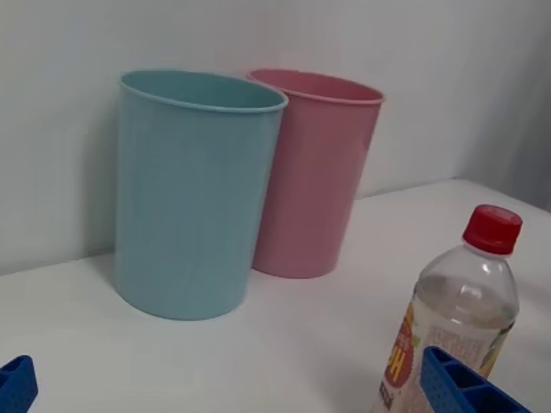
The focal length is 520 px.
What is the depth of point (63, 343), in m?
0.435
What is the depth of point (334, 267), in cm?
63.2
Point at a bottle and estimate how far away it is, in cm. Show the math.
Pixel: (468, 301)
Edge pixels: (406, 317), (495, 359)
Size in pixels = sqrt((495 - 406)^2 + (359 - 317)^2) = 98 px
Actual size ≈ 5.8 cm
Depth = focal length * actual size / size in pixels = 520 * 5.8 / 98 = 30.8 cm
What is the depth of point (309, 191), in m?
0.553
